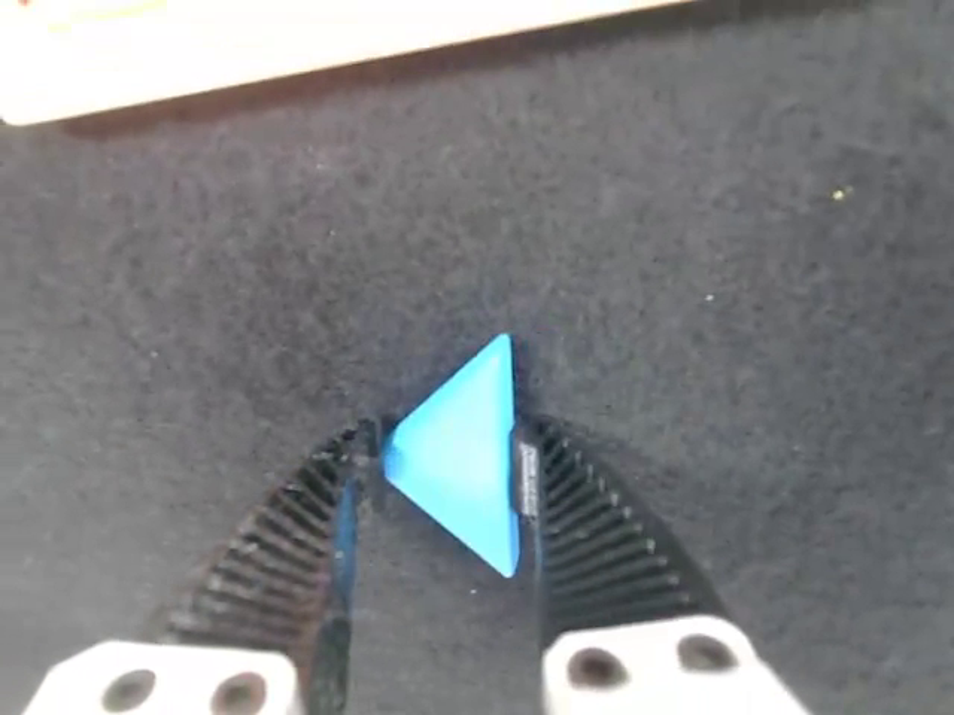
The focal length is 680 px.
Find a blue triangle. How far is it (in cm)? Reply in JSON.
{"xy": [467, 464], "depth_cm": 11.5}
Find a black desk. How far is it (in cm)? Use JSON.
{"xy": [775, 225], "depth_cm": 9.9}
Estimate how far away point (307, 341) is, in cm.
11.7
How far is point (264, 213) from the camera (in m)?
0.106
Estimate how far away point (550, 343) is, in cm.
11.2
